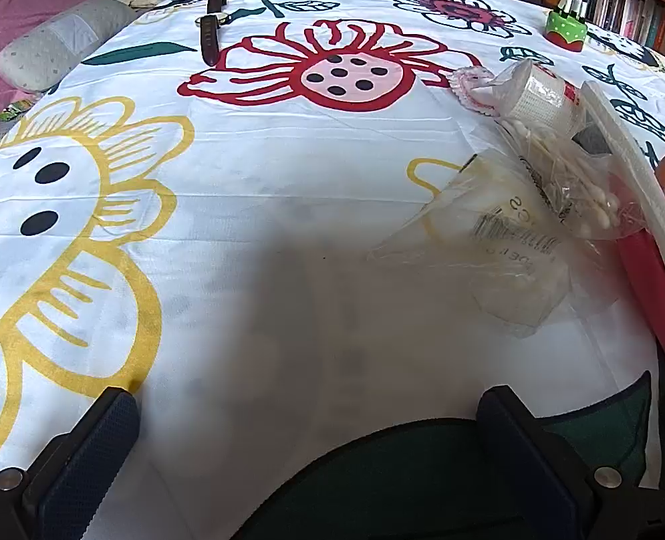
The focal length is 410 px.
farther of the flower-printed white bedsheet at (240, 200) and point (617, 342): The flower-printed white bedsheet at (240, 200).
spatial distance the flower-printed white bedsheet at (240, 200) to point (174, 106): 4in.
est. distance point (206, 306) to point (379, 45): 9in.
point (553, 351) depth: 5in.
3D distance between point (617, 342) and point (506, 25): 15in.
point (506, 25) camera distance: 14in.
point (174, 106) distance to camera: 8in.
deeper of point (206, 306) and point (379, 45): Point (379, 45).
